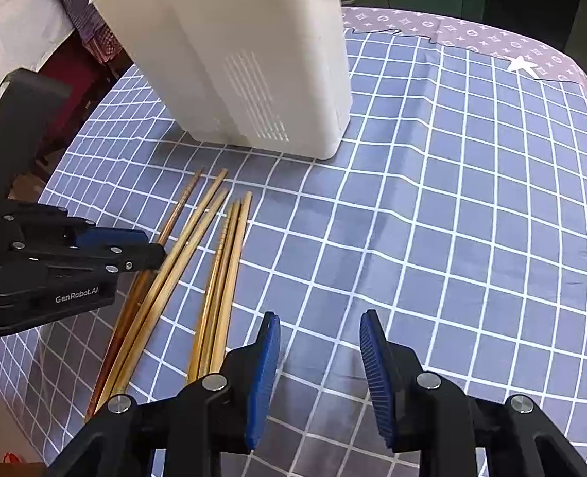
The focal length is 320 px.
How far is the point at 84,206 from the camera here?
0.270m

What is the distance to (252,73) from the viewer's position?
15.6cm

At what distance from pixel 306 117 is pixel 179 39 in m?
0.089

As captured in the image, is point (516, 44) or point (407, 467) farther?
point (516, 44)

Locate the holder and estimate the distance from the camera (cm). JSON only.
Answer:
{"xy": [236, 56], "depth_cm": 14.6}

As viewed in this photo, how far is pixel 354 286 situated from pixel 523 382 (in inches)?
4.61

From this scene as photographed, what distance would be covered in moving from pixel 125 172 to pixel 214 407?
0.879 ft

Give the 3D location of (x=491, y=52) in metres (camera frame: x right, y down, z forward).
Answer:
(0.195, -0.191, 0.233)

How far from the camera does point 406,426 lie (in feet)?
0.210

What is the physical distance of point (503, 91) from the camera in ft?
0.690

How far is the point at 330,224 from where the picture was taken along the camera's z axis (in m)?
0.196

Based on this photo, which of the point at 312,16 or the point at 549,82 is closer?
the point at 312,16

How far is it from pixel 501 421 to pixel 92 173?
37.3 cm

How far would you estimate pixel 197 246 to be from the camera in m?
0.214

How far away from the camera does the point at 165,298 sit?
0.660ft

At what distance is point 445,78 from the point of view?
0.228 metres

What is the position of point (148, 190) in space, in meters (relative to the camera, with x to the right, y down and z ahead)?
(-0.125, -0.041, 0.250)
